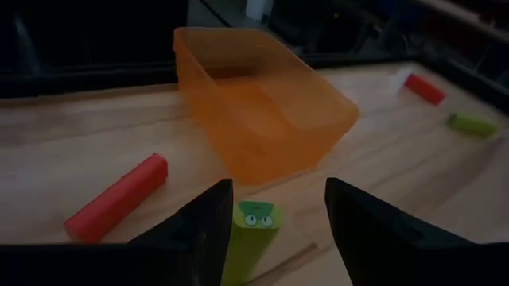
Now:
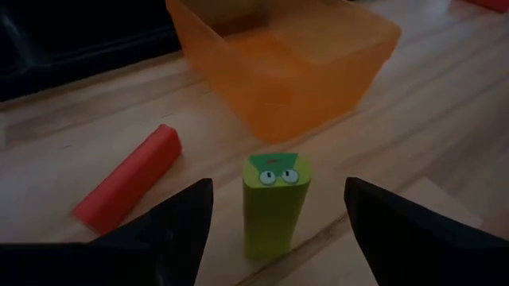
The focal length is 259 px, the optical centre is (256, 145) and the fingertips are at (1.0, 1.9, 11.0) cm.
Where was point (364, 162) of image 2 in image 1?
[318, 213]
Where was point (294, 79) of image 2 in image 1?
[275, 140]
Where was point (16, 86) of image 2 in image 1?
[13, 89]
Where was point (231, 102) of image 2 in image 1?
[215, 142]
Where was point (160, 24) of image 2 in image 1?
[161, 56]
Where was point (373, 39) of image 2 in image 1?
[338, 114]
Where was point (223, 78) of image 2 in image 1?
[214, 121]
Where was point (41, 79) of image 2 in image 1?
[40, 86]
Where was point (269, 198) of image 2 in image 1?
[249, 236]
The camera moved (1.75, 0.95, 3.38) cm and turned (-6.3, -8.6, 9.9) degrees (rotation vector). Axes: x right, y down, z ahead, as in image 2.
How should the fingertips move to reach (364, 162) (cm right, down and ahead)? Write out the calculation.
In image 1: (318, 213)
Lens distortion: small
Without the rotation = (318, 213) rotated by (6.3, 8.6, -9.9) degrees = (368, 171)
Disparity in y = 171 - 162 = 9 px, too small to triangulate
Depth ≈ 19.3 cm
Right of the camera = (x - centre x) × depth / focal length = (364 - 256) × 19.3 / 259 = 8.0 cm
Down from the camera = (y - centre y) × depth / focal length = (162 - 145) × 19.3 / 259 = 1.3 cm
From the fingertips = (right, down, depth) - fingertips = (8.0, 1.3, 19.3) - (1.0, 1.9, 11.0) = (7.0, -0.6, 8.3) cm
If I closed now, would that point be between the fingertips? no
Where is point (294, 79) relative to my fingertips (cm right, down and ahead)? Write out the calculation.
In image 1: (275, 140)
Lens distortion: small
Without the rotation = (275, 140) rotated by (6.3, 8.6, -9.9) degrees = (311, 104)
Disparity in y = 104 - 79 = 25 px
Pixels from centre = 104 - 145 = -41 px
Depth = (focal length × move down - pixels from centre × move ahead) / disparity = (259 × 0.95 - (-41) × 3.38) / 25 = (246.05 - (-138.58)) / 25 = 384.63 / 25 = 15.4 cm
Right of the camera = (x - centre x) × depth / focal length = (294 - 256) × 15.4 / 259 = 2.3 cm
Down from the camera = (y - centre y) × depth / focal length = (79 - 145) × 15.4 / 259 = -3.9 cm
From the fingertips = (right, down, depth) - fingertips = (2.3, -3.9, 15.4) - (1.0, 1.9, 11.0) = (1.3, -5.8, 4.4) cm
If I closed now, would that point be between the fingertips? no
